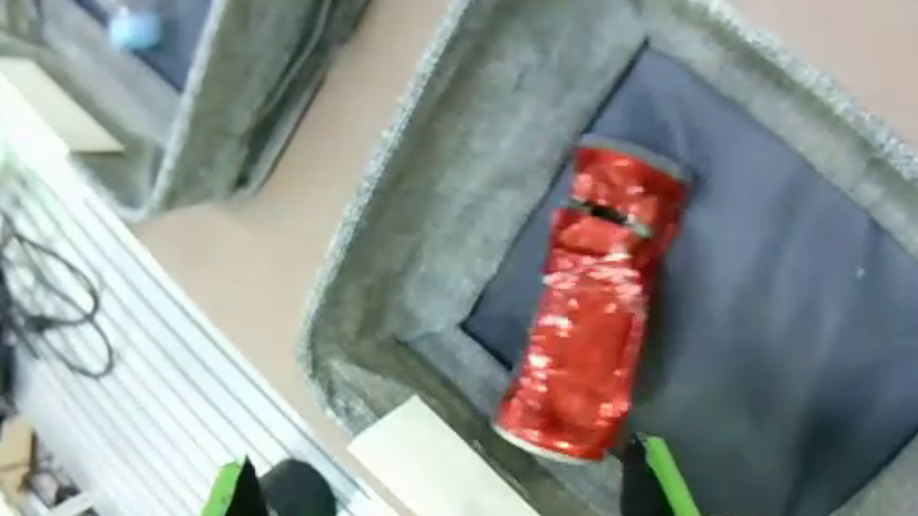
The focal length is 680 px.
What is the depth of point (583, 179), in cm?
24.3
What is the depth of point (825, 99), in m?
0.161
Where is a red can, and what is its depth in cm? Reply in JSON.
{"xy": [596, 304], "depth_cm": 25.0}
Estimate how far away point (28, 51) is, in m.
0.408
